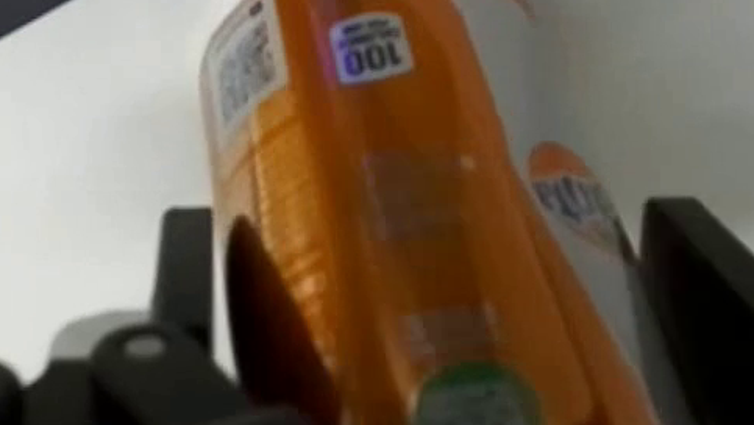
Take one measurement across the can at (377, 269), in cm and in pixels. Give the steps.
Real span ~ 5.3 cm
Edge pixels: (231, 322), (605, 189)
Span in pixels = sqrt((605 - 231)**2 + (322 - 189)**2) = 397 px
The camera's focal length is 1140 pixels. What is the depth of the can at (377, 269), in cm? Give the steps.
Distance = focal length * real span / span in pixels = 1140 * 5.3 / 397 = 15.2 cm
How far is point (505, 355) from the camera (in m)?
0.128
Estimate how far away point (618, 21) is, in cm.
19.3
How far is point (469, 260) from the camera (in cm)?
13.6
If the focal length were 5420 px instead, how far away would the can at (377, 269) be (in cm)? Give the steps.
Distance = focal length * real span / span in pixels = 5420 * 5.3 / 397 = 72.4 cm
